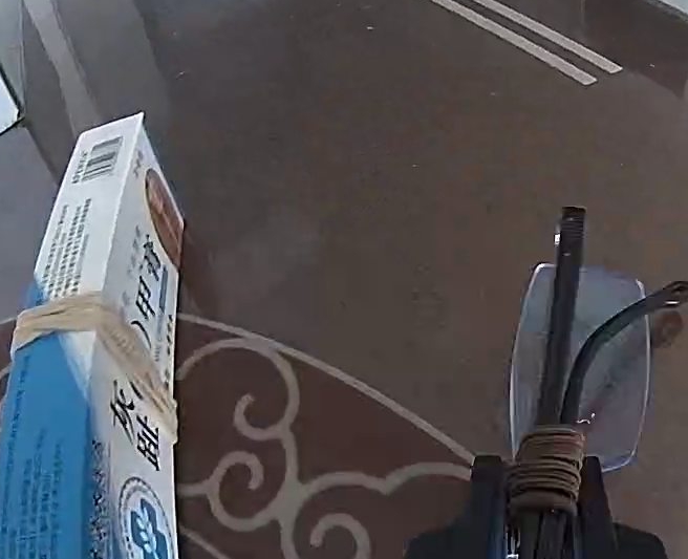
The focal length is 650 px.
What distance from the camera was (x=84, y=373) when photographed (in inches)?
4.09

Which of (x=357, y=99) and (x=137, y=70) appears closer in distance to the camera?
(x=357, y=99)

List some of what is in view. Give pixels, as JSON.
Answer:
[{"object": "folded glasses", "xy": [574, 370]}, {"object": "carton", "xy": [91, 423]}]

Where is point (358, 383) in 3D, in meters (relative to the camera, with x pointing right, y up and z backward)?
(0.003, -0.021, -0.132)

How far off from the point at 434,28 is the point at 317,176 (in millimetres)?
87

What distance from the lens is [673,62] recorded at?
7.33 inches

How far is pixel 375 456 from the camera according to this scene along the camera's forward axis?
12.0 centimetres

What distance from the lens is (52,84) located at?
273mm

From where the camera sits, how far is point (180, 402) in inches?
5.48

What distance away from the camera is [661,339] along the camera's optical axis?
0.121m

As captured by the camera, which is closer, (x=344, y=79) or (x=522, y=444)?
(x=522, y=444)

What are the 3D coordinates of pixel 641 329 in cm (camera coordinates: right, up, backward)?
(6.1, -1.0, -12.4)

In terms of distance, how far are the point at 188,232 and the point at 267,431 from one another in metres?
0.070

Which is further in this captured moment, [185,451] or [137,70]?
[137,70]

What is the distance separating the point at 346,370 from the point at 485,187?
62mm

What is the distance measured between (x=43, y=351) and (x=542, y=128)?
0.139m

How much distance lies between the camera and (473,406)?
12.2cm

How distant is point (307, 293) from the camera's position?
5.95 inches
